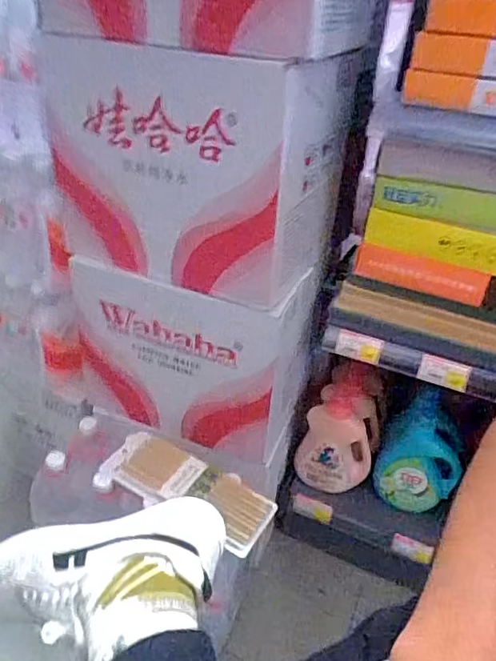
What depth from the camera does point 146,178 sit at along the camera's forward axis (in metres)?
0.70

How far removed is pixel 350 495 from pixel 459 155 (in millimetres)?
669

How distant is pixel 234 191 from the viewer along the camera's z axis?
67.7 cm

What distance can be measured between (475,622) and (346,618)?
33.41 inches

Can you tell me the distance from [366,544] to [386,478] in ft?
0.47

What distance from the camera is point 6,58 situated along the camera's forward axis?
747 mm

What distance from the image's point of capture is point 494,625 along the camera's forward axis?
0.925 feet

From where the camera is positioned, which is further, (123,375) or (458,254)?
(123,375)

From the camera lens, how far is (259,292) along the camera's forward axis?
0.75 meters

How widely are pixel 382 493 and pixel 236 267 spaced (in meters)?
0.58

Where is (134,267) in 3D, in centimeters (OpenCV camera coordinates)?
(-17.4, -9.6, 78.5)

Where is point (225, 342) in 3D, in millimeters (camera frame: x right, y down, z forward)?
(-35, 19, 793)

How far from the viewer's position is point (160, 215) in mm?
724

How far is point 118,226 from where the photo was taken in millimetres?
761

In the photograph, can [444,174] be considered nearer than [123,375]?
Yes

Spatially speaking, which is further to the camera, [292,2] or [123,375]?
[123,375]

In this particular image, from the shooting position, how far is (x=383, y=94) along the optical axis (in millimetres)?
1097

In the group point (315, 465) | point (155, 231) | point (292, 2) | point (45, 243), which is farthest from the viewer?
point (315, 465)

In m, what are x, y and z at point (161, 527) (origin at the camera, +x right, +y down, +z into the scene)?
(-0.089, 0.202, 0.528)

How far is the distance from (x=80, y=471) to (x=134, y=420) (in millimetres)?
130

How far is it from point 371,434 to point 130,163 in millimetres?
675

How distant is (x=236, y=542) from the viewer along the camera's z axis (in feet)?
2.47

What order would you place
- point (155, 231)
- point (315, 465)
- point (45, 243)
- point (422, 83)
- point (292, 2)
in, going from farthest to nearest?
1. point (315, 465)
2. point (45, 243)
3. point (155, 231)
4. point (422, 83)
5. point (292, 2)
